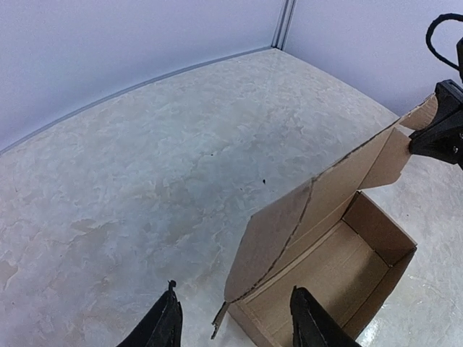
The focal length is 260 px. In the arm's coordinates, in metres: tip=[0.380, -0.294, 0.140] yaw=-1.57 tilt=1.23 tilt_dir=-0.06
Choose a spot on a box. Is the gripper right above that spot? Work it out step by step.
Box: pixel (323, 238)
Where the gripper would land: (212, 339)
Gap right in the picture ≈ 0.122 m
Gap up in the picture ≈ 0.105 m
Picture right, in the arm's axes = (cos(yaw), sin(yaw)) = (cos(-1.57), sin(-1.57)) = (0.001, -1.000)
Picture up, in the arm's axes = (-sin(yaw), cos(yaw)) = (1.000, 0.001)
Move = gap right × picture right + gap up × picture up = 0.122 × (0.001, -1.000) + 0.105 × (1.000, 0.001) = (0.105, -0.122) m
New position = tip + move = (0.380, -0.294) + (0.105, -0.122) = (0.485, -0.416) m
Distance to move = √(0.105² + (-0.122)²) = 0.161 m
Lined up (within 0.02 m)? 0.161 ≥ 0.02, so no
